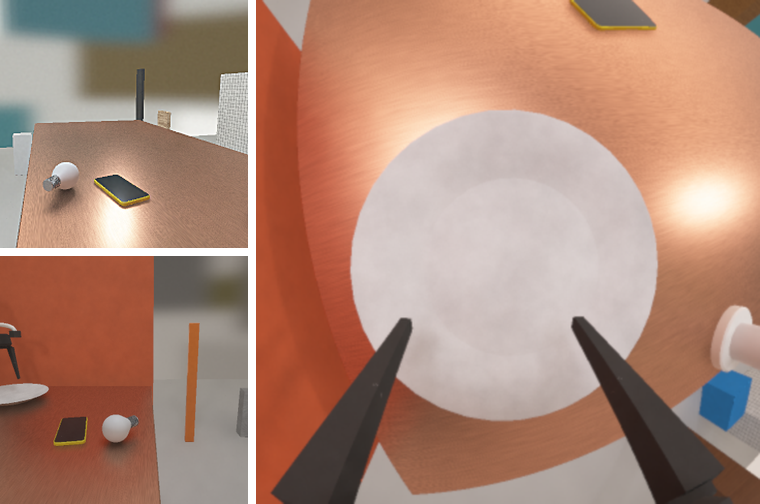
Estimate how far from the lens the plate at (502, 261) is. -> About 20.6 cm from the camera.
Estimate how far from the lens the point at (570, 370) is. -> The depth is 20.6 cm.
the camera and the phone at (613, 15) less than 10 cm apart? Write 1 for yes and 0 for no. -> 0
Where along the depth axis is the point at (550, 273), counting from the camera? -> Looks like 21.3 cm.
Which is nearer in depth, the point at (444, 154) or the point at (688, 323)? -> The point at (444, 154) is nearer the lens.
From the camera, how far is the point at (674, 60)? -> I'd say 25.8 cm.
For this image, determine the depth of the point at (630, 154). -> It's about 23.4 cm away.
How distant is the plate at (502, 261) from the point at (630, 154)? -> My estimate is 17.0 cm.
